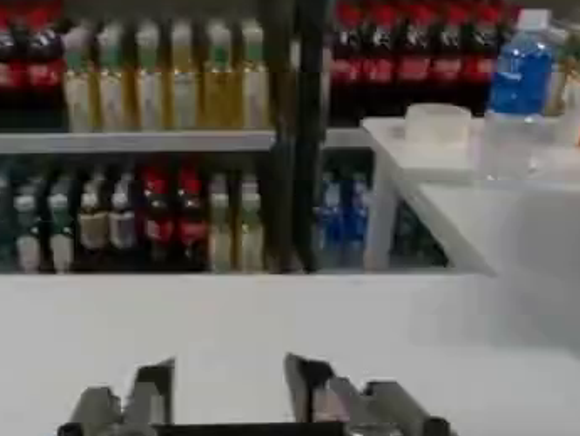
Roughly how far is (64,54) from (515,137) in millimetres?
845

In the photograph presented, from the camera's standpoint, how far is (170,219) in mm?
1214

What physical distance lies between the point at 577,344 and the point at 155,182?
951mm

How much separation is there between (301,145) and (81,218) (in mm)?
500

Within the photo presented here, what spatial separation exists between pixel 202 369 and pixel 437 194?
434 millimetres

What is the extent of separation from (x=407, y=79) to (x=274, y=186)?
34.7 centimetres

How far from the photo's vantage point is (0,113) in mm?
1117

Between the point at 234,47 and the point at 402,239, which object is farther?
the point at 402,239

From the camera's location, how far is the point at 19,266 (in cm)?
123.7

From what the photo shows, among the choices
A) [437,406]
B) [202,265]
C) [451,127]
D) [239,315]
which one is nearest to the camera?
[437,406]

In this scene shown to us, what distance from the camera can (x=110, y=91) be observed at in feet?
3.650

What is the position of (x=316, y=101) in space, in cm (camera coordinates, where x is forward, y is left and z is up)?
(107.4, -4.6, 21.5)

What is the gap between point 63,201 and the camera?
1182mm

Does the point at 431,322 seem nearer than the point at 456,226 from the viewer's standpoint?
Yes

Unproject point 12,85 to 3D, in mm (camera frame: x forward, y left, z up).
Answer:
(1077, 558, 268)

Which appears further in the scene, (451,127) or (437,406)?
(451,127)

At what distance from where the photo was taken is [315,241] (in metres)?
1.210

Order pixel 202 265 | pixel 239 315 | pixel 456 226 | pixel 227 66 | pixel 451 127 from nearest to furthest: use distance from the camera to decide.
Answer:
pixel 239 315
pixel 456 226
pixel 451 127
pixel 227 66
pixel 202 265

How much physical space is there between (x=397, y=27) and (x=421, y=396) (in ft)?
3.176

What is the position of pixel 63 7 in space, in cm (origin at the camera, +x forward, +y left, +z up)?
(120.7, 50.3, 46.4)

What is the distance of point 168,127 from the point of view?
1.154 metres

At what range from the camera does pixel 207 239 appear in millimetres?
1237

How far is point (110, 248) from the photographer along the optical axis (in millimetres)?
1231
